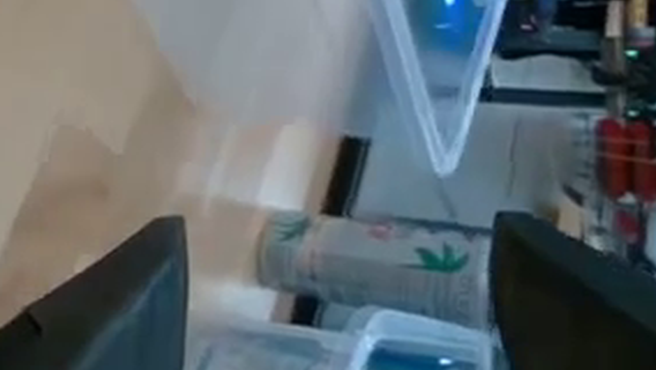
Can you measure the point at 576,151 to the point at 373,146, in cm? 340 centimeters
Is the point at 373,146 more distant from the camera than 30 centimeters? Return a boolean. true
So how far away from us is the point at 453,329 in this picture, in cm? 44 centimeters
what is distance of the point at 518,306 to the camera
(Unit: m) 0.10 meters
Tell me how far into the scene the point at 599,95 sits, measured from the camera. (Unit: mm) 3634 millimeters
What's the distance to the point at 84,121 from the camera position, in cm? 34 centimeters
